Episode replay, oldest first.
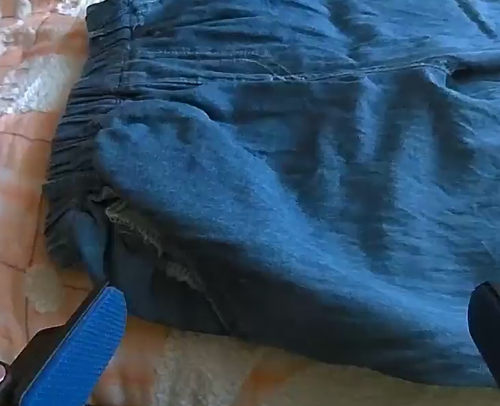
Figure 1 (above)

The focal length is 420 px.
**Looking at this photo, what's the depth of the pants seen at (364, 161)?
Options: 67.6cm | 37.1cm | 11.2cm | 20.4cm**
20.4cm

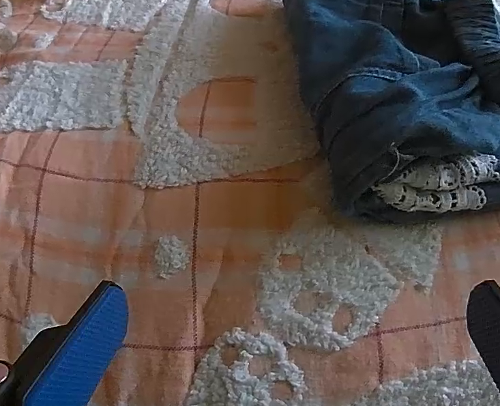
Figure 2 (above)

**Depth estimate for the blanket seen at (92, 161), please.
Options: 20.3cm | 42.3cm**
20.3cm

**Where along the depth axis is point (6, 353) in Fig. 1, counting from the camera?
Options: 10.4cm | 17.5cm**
17.5cm

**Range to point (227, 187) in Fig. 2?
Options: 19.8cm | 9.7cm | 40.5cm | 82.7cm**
19.8cm

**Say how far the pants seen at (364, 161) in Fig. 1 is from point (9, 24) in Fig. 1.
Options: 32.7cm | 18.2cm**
32.7cm

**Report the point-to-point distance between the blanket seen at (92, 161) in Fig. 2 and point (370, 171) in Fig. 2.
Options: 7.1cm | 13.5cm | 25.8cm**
13.5cm

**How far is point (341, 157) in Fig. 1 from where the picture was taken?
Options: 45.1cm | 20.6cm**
20.6cm

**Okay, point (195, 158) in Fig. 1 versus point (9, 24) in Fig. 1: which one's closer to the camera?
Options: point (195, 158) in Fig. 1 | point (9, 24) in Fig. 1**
point (195, 158) in Fig. 1

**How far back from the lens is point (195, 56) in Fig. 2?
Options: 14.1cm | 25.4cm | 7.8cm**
25.4cm

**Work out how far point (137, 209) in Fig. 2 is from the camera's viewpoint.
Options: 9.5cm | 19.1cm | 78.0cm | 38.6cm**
19.1cm

